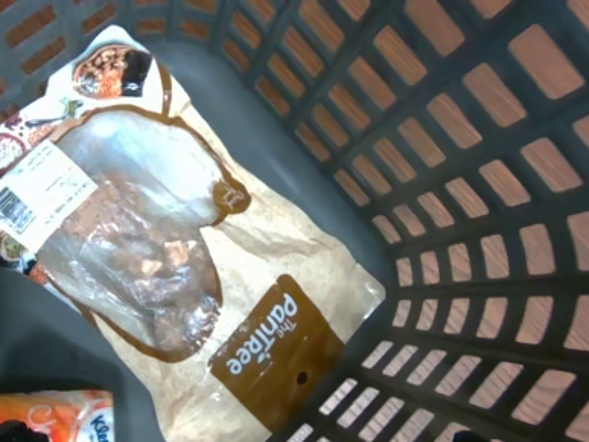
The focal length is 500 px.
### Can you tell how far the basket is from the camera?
185 millimeters

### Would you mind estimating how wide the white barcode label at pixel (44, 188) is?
49 millimeters

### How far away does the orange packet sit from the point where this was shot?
245 millimeters

